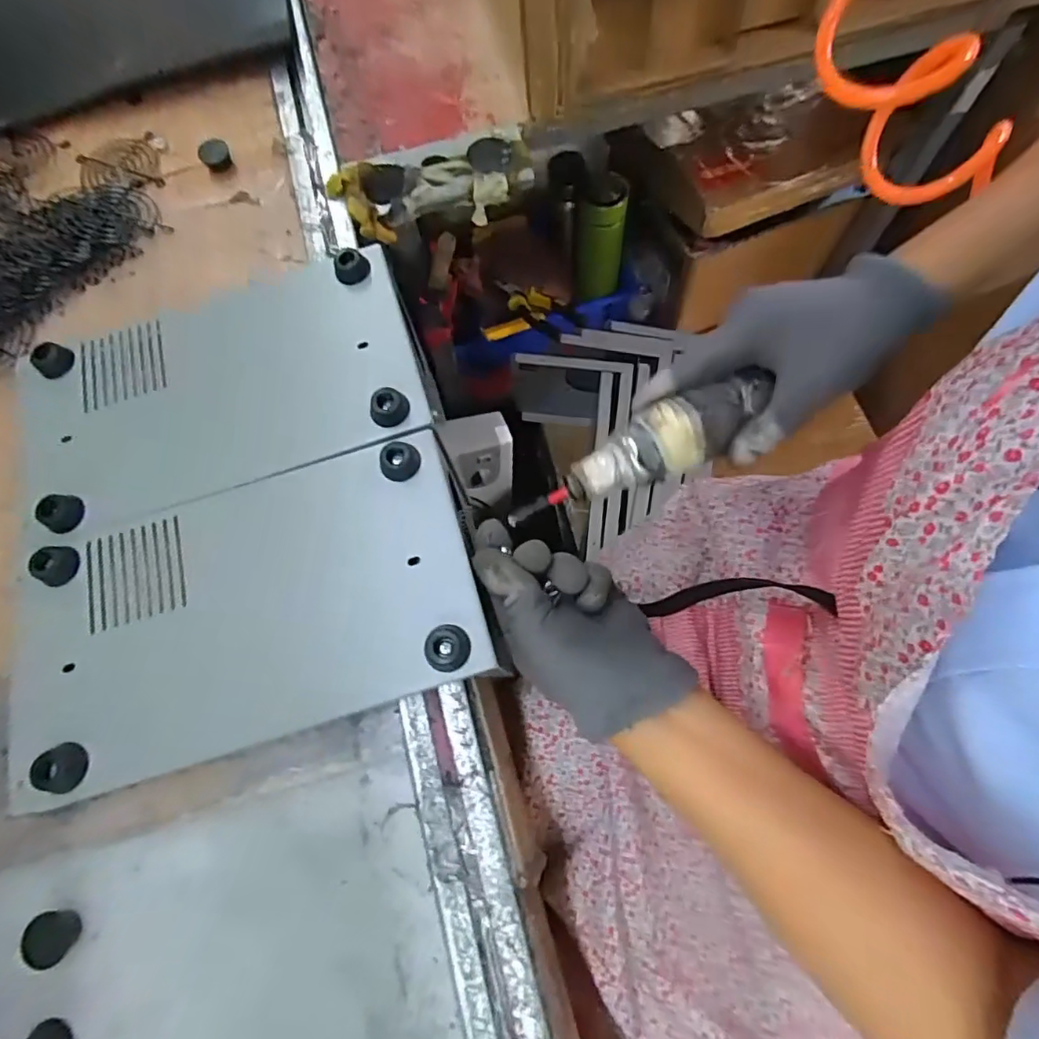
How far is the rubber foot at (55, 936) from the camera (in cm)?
29.1
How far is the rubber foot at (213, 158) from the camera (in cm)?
45.7
